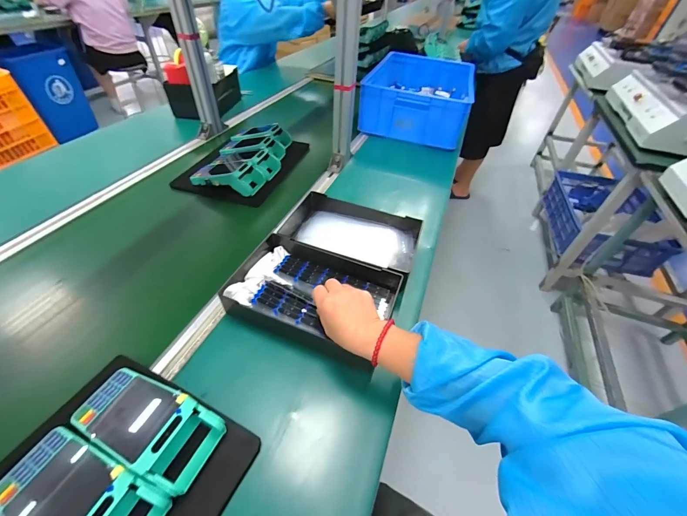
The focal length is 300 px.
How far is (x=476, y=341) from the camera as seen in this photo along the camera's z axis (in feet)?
4.250

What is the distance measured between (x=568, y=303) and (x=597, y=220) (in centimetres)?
37.5

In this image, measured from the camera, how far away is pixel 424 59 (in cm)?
132.4

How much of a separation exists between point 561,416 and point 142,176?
1006 mm

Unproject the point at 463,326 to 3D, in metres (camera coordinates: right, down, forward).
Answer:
(0.539, 0.307, 1.336)

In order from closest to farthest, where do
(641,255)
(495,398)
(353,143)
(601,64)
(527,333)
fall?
(495,398)
(353,143)
(527,333)
(641,255)
(601,64)

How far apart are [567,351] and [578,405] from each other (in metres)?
1.246

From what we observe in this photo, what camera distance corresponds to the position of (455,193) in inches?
85.84

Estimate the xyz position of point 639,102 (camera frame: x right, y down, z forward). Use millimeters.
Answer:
(1281, -671, 1290)

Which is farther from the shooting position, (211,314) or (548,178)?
(548,178)

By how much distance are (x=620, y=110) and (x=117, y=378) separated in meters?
2.113

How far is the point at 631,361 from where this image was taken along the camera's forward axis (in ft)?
4.249

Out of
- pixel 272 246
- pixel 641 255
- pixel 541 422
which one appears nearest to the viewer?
pixel 541 422

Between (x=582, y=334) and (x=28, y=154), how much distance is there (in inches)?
98.28

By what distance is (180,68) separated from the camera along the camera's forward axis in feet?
3.330

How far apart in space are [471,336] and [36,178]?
199.1 centimetres

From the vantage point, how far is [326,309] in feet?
1.261

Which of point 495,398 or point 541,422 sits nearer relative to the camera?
point 541,422

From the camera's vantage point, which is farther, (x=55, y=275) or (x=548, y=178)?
(x=548, y=178)

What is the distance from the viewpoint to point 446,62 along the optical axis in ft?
4.238

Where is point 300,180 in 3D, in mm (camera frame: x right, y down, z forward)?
(-206, -371, 1432)

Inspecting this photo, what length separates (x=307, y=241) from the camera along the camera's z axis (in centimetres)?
61.4

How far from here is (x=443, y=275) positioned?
4.650 feet
